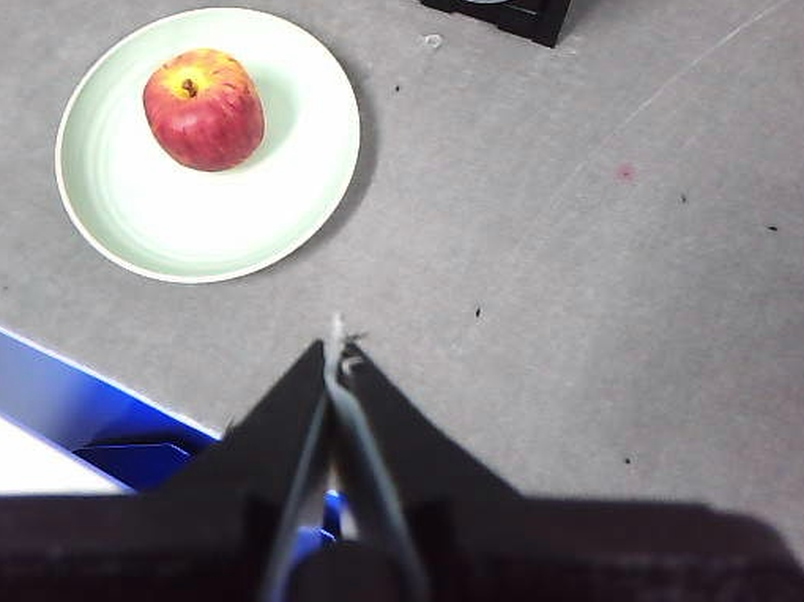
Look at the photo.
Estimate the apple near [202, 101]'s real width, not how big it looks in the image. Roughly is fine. 7 centimetres.
